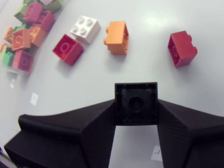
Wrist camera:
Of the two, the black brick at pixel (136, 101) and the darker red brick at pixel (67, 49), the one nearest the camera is the black brick.
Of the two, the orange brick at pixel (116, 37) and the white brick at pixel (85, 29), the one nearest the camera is the orange brick.
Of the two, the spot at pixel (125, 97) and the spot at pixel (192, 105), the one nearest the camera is the spot at pixel (125, 97).
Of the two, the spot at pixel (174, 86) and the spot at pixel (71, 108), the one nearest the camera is the spot at pixel (174, 86).
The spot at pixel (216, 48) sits 0.136 meters from the camera.
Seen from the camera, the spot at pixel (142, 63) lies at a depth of 0.161 meters.
